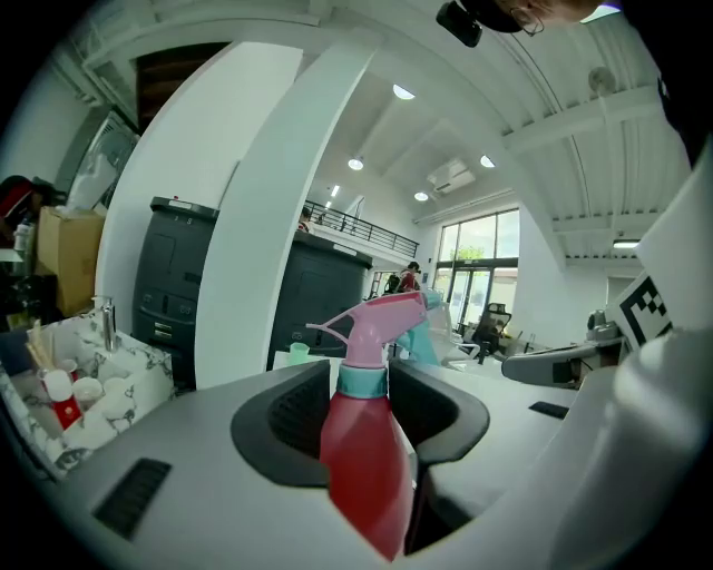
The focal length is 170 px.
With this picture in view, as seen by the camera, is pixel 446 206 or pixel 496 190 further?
pixel 446 206

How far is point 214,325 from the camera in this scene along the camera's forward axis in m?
0.38

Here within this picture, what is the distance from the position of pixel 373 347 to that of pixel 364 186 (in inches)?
292.11

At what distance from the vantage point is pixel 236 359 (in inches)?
16.11

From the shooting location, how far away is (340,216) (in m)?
6.59

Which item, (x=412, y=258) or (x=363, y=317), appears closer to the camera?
(x=363, y=317)

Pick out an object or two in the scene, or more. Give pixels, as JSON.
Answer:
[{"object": "red spray bottle", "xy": [363, 451]}]

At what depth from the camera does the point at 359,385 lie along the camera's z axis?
0.10 metres

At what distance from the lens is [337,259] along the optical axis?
848mm

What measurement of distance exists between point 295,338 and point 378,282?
722.6 cm

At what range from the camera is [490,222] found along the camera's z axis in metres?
5.00

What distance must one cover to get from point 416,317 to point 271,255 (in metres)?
0.44

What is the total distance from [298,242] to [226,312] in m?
0.43

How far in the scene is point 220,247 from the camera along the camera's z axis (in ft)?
1.24

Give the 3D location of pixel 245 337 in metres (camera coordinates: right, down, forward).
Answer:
(-0.319, 0.158, 0.418)

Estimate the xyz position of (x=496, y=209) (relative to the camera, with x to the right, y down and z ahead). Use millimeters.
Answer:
(4818, -2537, 4583)

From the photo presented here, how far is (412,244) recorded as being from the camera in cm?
779.6
